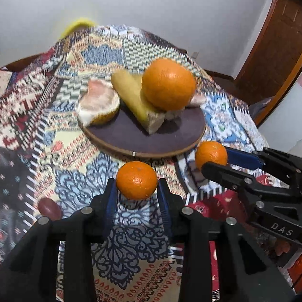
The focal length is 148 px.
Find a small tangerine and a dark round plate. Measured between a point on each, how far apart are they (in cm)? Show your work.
Small tangerine: pixel (137, 179), depth ≈ 10.7 cm
Dark round plate: pixel (176, 148), depth ≈ 17.2 cm
Gap in the image plane ≈ 5.1 cm
Depth gap = 17.2 - 10.7 = 6.5 cm
Distance = √(gap in the image plane² + depth gap²) = √(5.1² + 6.5²) = 8.3 cm
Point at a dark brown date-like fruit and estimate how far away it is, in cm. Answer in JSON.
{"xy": [49, 208], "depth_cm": 11.1}
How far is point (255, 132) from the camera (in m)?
0.297
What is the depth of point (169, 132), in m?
0.205
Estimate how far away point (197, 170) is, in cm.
17.9
